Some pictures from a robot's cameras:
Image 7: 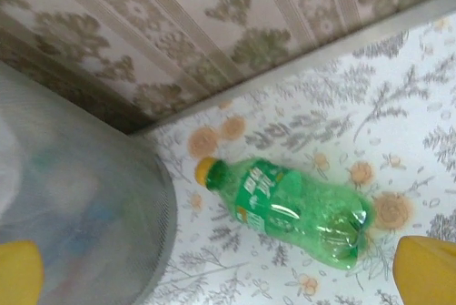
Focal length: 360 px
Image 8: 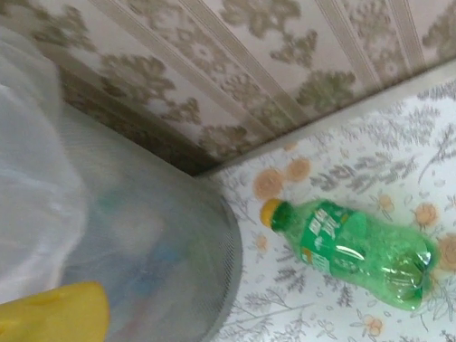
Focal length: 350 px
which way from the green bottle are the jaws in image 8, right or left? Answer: left
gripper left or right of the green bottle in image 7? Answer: left
